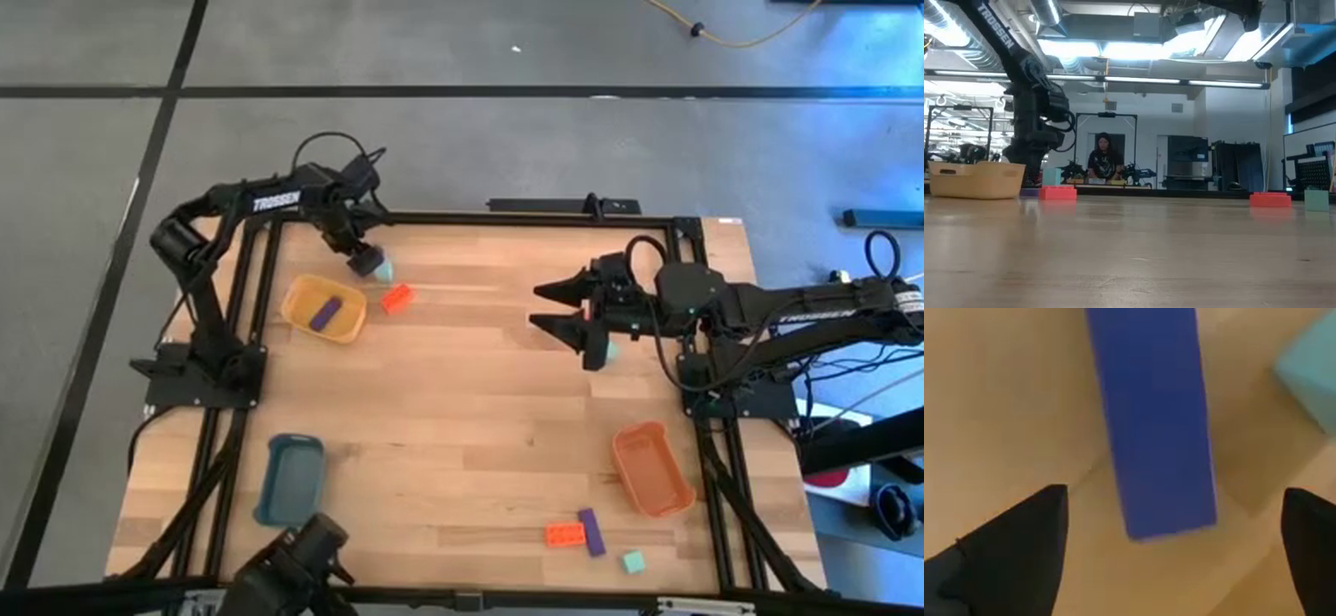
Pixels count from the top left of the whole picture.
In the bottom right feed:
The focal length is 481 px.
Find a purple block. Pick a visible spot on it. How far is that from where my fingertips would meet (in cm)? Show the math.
Where the fingertips would meet: pixel (1177, 509), depth ~ 11.0 cm
Purple block: pixel (1146, 378), depth ~ 12.1 cm
Forward = object depth - fingertip depth = 12.1 - 11.0 = 1.1 cm
Right of the fingertips ~ -0.7 cm
Down from the fingertips ~ -3.1 cm
Distance = sqrt(forward**2 + right**2 + down**2) = sqrt(1.1**2 + (-0.7)**2 + (-3.1)**2) = 3.4 cm
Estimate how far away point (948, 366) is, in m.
0.121
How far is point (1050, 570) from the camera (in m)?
0.091
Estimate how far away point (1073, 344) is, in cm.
12.4
